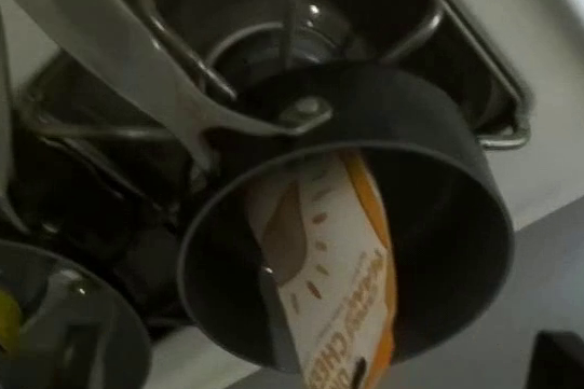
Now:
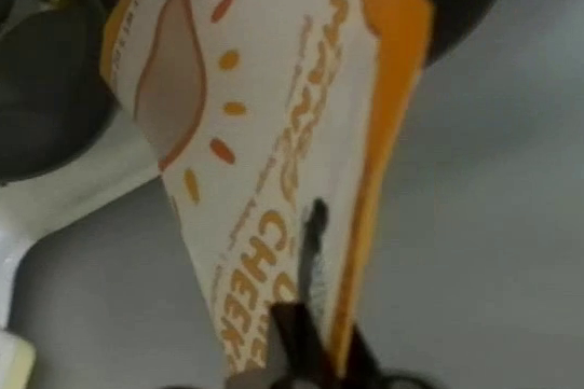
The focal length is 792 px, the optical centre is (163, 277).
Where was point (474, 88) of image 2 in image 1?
[505, 329]
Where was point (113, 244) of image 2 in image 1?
out of view
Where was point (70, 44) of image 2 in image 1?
[101, 320]
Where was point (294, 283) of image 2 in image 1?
moved
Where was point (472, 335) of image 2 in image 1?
out of view
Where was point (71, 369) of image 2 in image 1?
out of view
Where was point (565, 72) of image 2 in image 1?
out of view
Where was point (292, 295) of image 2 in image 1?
moved
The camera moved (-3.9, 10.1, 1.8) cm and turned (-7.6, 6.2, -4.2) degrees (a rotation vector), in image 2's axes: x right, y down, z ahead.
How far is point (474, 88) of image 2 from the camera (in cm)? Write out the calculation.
In image 1: (505, 329)
Lens distortion: small
Without the rotation = (505, 329) rotated by (7.6, -6.2, 4.2) degrees = (406, 245)
Shift in y = 245 − 88 = 157 px
Pixels from centre = 245 − 277 = -32 px
Depth = (focal length × move down − pixels from centre × move ahead) ÷ shift = (792 × 10.1 − (-32) × 1.8) ÷ 157 = (7999.2 − (-57.6)) ÷ 157 = 8056.8 ÷ 157 = 51.3 cm
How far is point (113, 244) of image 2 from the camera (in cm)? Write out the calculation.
In image 1: out of view, so can't triangulate
Depth by eye ≈ 65.8 cm
